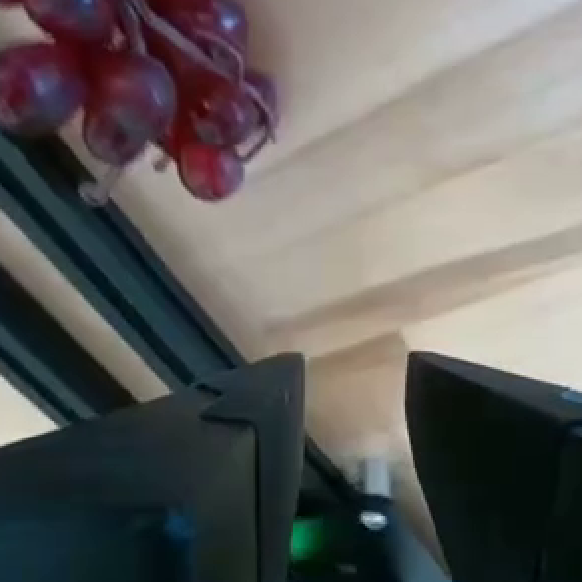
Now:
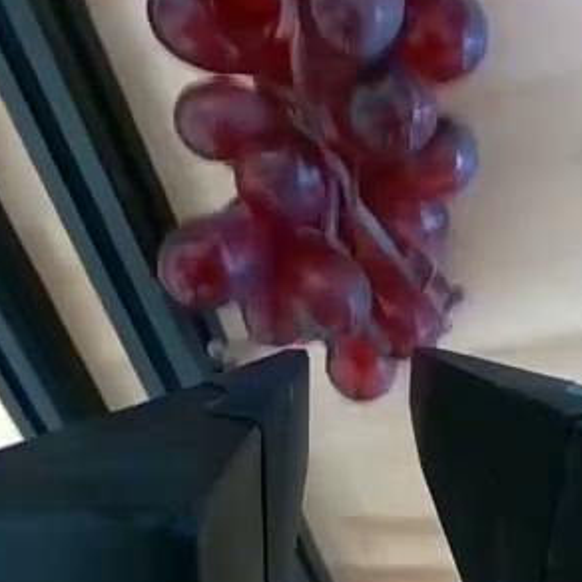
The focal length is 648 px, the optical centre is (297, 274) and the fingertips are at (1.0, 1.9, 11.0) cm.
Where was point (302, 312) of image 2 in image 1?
[120, 115]
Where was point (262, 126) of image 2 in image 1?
out of view
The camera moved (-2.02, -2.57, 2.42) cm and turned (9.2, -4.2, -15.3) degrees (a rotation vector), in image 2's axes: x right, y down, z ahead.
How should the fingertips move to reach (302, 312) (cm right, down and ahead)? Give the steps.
In image 1: (120, 115)
Lens distortion: small
Without the rotation = (120, 115) rotated by (-9.2, 4.2, 15.3) degrees = (207, 190)
Shift in y = 190 - 312 = -122 px
Pixels from centre = 190 - 274 = -84 px
Depth = (focal length * move down - pixels from centre * move ahead) / shift = (648 * (-2.57) - (-84) * 2.42) / (-122) = (-1665.36 - (-203.28)) / (-122) = -1462.08 / (-122) = 12.0 cm
Right of the camera = (x - centre x) * depth / focal length = (302 - 297) * 12.0 / 648 = 0.1 cm
Down from the camera = (y - centre y) * depth / focal length = (312 - 274) * 12.0 / 648 = 0.7 cm
From the fingertips = (right, down, depth) - fingertips = (0.1, 0.7, 12.0) - (1.0, 1.9, 11.0) = (-0.9, -1.2, 1.0) cm
Between the fingers? maybe
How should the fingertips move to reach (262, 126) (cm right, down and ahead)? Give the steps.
In image 1: out of view, so can't triangulate
Estimated depth: about 11.4 cm
Right of the camera = (x - centre x) * depth / focal length = (262 - 297) * 11.4 / 648 = -0.6 cm
Down from the camera = (y - centre y) * depth / focal length = (126 - 274) * 11.4 / 648 = -2.6 cm
From the fingertips = (right, down, depth) - fingertips = (-0.6, -2.6, 11.4) - (1.0, 1.9, 11.0) = (-1.6, -4.5, 0.4) cm
Between the fingers? no
